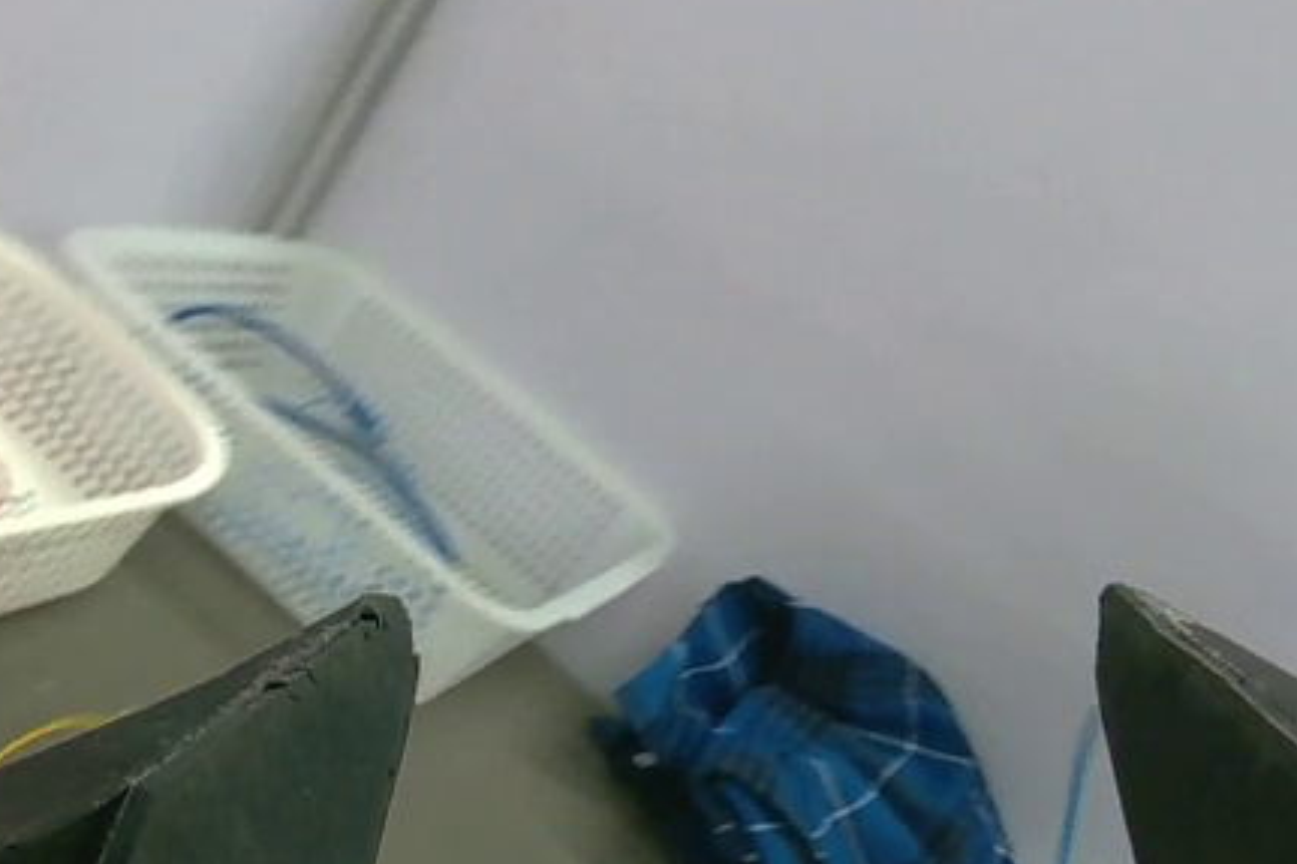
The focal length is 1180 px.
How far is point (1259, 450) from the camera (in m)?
0.697
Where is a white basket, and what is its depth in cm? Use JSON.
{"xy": [549, 525], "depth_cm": 83.1}
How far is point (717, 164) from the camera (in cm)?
78.3
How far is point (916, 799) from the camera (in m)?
0.706
